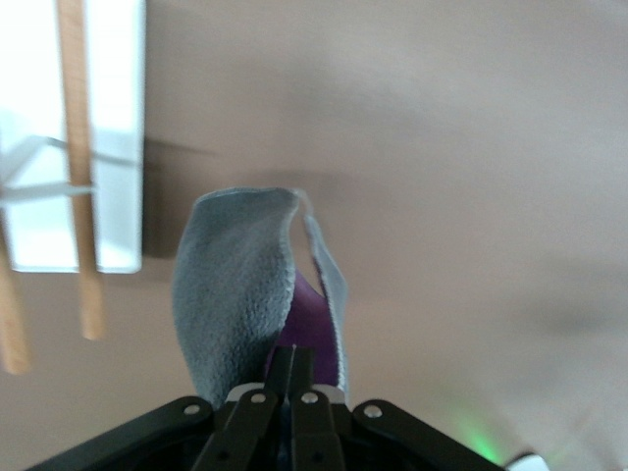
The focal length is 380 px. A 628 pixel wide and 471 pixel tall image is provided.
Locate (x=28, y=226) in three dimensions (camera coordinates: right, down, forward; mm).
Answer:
(-246, -12, 322)

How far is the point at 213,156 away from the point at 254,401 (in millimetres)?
278

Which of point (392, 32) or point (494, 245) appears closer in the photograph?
point (392, 32)

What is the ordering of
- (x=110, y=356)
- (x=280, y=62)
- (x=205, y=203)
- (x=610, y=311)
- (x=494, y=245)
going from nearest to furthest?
(x=205, y=203) → (x=280, y=62) → (x=110, y=356) → (x=494, y=245) → (x=610, y=311)

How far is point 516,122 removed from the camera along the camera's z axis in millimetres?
446

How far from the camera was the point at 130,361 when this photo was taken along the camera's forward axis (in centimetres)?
42.7

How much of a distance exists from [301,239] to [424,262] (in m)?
0.182

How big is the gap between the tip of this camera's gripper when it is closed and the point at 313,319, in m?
0.091

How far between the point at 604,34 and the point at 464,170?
0.212 metres

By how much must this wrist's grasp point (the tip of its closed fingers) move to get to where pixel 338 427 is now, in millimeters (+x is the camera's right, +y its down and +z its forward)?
(16, -8, -54)

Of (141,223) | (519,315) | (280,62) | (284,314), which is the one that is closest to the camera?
(284,314)

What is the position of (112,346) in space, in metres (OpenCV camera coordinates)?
(-0.223, 0.117, 0.411)

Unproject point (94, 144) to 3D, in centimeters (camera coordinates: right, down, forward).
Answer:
(-18.3, -7.8, 31.1)

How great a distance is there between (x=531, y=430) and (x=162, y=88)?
101.8 cm

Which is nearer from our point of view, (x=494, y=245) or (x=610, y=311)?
(x=494, y=245)

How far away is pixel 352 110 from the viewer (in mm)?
374

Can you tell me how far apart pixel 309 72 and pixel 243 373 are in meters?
0.268

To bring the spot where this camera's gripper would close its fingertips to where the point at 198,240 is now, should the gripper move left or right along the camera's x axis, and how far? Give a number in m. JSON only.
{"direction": "left", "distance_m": 0.074}

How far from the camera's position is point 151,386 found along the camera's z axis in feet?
1.487

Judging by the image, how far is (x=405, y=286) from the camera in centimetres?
51.3

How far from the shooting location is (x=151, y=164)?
0.337 metres

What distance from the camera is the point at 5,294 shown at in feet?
0.738

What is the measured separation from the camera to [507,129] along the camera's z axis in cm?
44.6

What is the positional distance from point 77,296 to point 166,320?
90mm

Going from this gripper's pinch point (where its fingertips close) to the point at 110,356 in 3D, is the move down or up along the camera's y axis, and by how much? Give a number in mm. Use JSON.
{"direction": "down", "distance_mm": 67}

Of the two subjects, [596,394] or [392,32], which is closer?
[392,32]

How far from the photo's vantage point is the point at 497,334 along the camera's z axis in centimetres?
64.1
